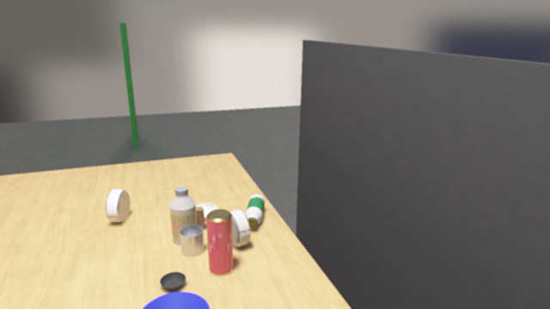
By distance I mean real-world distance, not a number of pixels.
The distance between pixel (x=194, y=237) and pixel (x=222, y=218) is 12.7 cm.
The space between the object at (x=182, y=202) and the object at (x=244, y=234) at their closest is 6.5 cm.
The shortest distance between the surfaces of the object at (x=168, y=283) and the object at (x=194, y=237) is 7.4 cm.
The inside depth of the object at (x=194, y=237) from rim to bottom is 4.5 cm.
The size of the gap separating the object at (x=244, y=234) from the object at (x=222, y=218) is 4.0 cm.
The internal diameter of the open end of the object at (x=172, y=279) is 4.9 cm.
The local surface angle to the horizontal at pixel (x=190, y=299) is 44 degrees.
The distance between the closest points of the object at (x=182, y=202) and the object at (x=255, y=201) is 12.1 cm.
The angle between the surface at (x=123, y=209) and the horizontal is 90 degrees.
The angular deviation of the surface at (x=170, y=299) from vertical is 45 degrees.
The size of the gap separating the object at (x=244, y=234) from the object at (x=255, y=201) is 2.5 cm.
